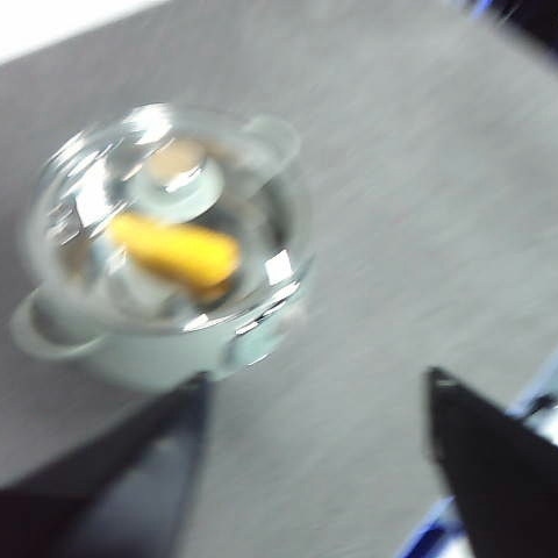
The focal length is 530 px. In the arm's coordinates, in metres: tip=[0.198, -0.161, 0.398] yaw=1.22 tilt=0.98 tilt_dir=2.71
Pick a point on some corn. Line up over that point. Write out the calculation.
Corn: at (176, 249)
Where the gripper would land: below the picture
Error right in the picture ≈ -0.099 m
Error up in the picture ≈ 0.253 m
Picture right, in the arm's axes = (cos(yaw), sin(yaw)) = (cos(1.22), sin(1.22)) = (0.344, 0.939)
Picture up, in the arm's axes = (-sin(yaw), cos(yaw)) = (-0.939, 0.344)
Move = error right × picture right + error up × picture up = -0.099 × (0.344, 0.939) + 0.253 × (-0.939, 0.344) = (-0.272, -0.006) m
Target = tip + move = (0.198, -0.161) + (-0.272, -0.006) = (-0.074, -0.167) m
Length of the move = √((-0.272)² + (-0.006)²) = 0.272 m
Lined up before moving (within 0.02 m)? 0.272 ≥ 0.02, so no
